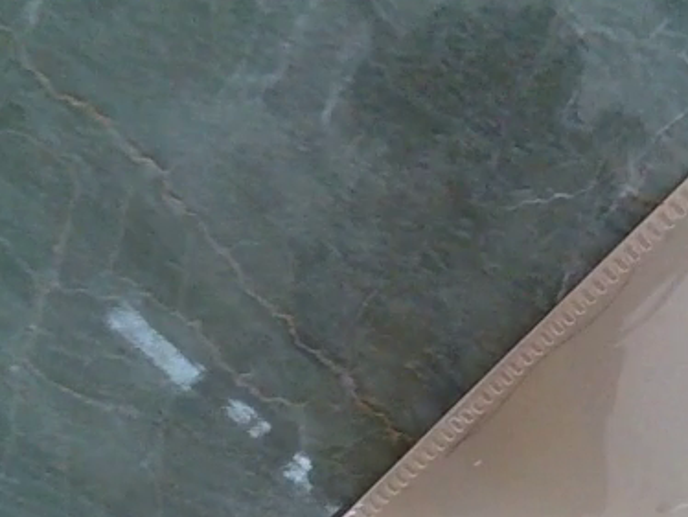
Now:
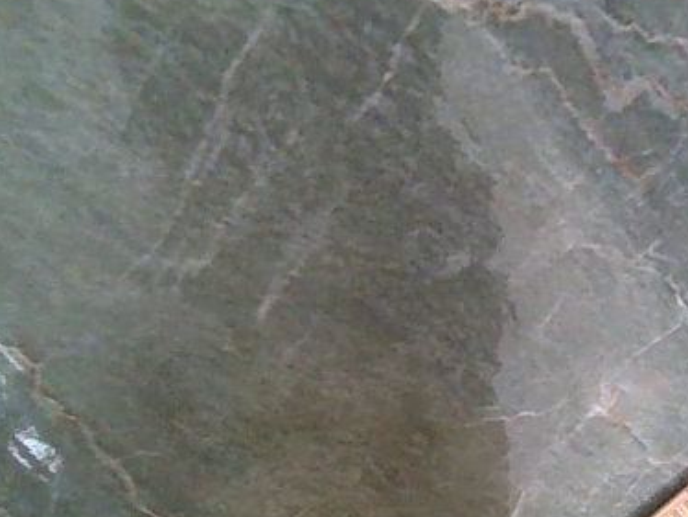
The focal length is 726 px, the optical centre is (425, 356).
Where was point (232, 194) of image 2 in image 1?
[293, 16]
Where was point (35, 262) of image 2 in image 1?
[158, 88]
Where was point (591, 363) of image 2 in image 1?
[616, 143]
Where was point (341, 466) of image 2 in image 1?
[402, 250]
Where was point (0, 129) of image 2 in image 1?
out of view
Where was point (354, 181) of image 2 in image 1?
out of view
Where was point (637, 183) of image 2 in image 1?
out of view
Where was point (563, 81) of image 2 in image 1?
out of view
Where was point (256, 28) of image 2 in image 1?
out of view
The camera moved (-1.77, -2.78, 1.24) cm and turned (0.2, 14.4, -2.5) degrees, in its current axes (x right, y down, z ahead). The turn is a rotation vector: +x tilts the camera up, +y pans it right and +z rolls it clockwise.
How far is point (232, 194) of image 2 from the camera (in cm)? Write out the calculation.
Same point in image 1: (293, 16)
Lens distortion: small
With the camera's turn undone = (293, 16) rotated by (-0.2, -14.4, 2.5) degrees = (108, -18)
Parallax in y = -18 - 194 = -212 px
Pixels from centre = -18 - 356 = -374 px
Depth = (focal length * move down - pixels from centre * move ahead) / parallax = (726 * (-2.78) - (-374) * 1.24) / (-212) = (-2018.28 - (-463.76)) / (-212) = -1554.52 / (-212) = 7.3 cm
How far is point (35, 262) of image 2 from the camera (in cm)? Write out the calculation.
Same point in image 1: (158, 88)
Lens distortion: small
With the camera's turn undone = (158, 88) rotated by (-0.2, -14.4, 2.5) degrees = (-60, 37)
Parallax in y = 37 - 262 = -225 px
Pixels from centre = 37 - 356 = -319 px
Depth = (focal length * move down - pixels from centre * move ahead) / parallax = (726 * (-2.78) - (-319) * 1.24) / (-225) = (-2018.28 - (-395.56)) / (-225) = -1622.72 / (-225) = 7.2 cm
